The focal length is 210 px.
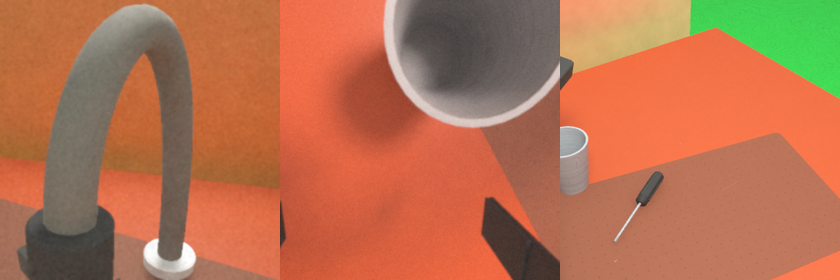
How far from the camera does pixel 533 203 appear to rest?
0.666 ft

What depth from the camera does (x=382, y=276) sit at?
0.641ft

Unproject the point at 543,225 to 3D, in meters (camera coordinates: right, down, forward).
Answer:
(0.112, 0.080, 0.212)

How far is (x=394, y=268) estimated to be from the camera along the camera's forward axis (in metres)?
0.20

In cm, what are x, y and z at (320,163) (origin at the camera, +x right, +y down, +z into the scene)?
(-8.0, 1.9, 15.7)

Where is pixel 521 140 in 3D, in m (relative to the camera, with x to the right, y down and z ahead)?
(0.080, 0.000, 0.184)

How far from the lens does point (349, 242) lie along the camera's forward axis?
0.589ft

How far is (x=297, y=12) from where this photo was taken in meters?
0.13

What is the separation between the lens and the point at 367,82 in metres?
0.15

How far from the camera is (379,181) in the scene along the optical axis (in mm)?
170

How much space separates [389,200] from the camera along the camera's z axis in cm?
17.7

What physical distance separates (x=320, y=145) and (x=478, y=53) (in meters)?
0.13

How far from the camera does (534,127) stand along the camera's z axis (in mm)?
183
